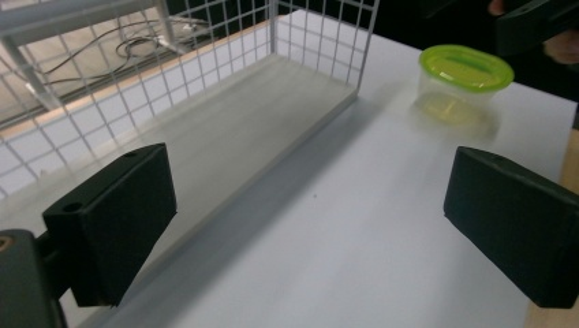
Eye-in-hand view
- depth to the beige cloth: not in this picture
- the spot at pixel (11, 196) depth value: 26.1 centimeters
